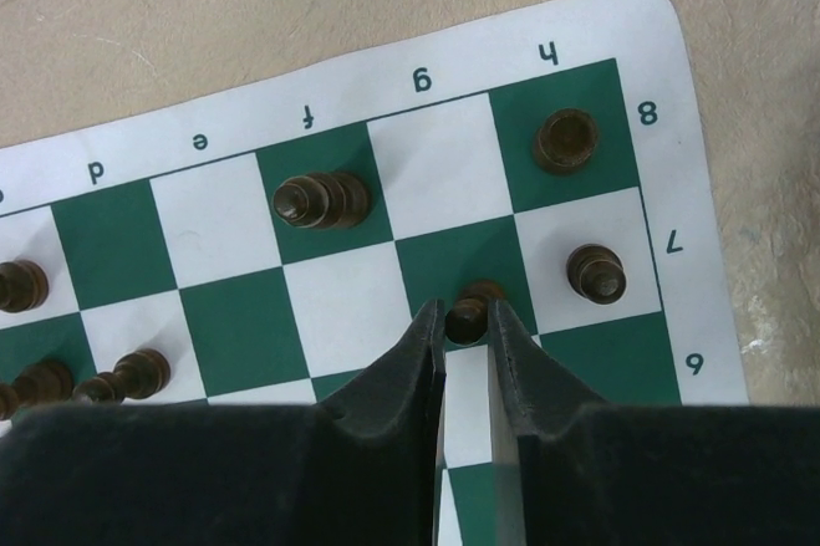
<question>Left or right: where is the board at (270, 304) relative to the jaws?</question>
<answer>left</answer>
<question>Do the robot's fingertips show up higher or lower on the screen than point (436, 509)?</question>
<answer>Higher.</answer>
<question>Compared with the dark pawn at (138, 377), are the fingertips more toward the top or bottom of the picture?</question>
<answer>Top.</answer>
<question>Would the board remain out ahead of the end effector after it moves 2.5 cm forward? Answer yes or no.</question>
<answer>No.</answer>
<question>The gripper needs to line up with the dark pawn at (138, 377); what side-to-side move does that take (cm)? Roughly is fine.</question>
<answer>left: 10</answer>
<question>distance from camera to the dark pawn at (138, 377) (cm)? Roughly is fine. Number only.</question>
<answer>17</answer>
